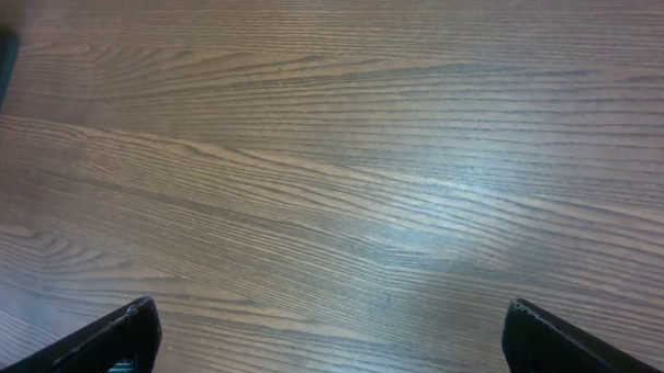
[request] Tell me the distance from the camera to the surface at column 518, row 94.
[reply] approx. 33.6 cm
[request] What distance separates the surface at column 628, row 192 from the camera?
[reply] approx. 29.9 cm
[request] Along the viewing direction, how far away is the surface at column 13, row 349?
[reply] approx. 49.3 cm
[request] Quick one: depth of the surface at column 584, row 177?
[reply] approx. 31.1 cm
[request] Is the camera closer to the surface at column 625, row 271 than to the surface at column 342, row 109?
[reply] yep
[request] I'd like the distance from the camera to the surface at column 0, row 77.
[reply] approx. 56.7 cm
